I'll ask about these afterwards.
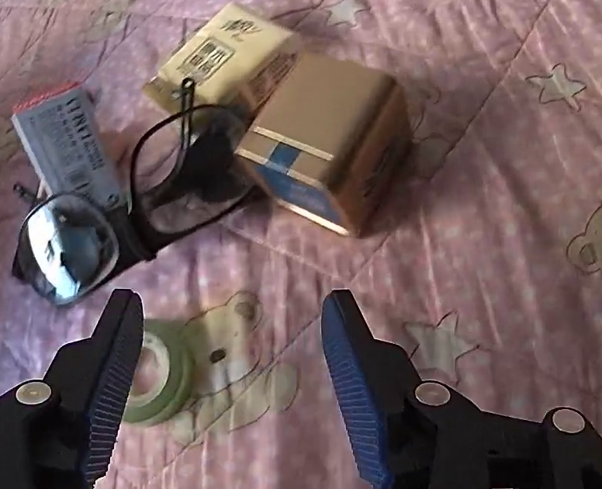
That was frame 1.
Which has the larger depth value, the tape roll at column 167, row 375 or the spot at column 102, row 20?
the spot at column 102, row 20
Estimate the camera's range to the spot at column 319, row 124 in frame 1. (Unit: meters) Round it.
0.17 metres
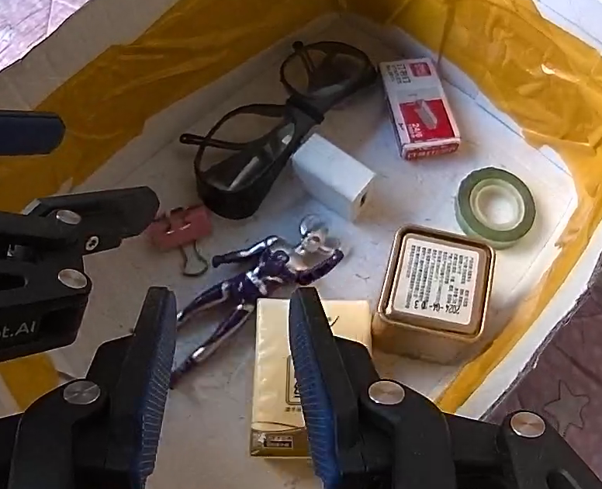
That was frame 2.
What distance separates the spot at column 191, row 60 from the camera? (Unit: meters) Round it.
0.26 metres
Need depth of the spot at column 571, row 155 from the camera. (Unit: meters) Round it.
0.26 metres
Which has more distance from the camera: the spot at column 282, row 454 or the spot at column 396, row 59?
the spot at column 396, row 59
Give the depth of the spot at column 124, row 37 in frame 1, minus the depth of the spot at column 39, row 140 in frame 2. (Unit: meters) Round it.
0.13 metres
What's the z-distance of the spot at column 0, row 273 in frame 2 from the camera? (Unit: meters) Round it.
0.09 metres
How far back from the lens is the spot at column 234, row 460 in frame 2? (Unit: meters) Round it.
0.22 metres
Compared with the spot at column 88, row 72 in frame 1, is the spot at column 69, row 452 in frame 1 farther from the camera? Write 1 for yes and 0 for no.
0
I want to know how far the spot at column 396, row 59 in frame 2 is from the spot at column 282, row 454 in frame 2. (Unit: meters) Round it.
0.26 metres
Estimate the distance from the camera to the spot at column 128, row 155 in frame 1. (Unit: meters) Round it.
0.26 metres
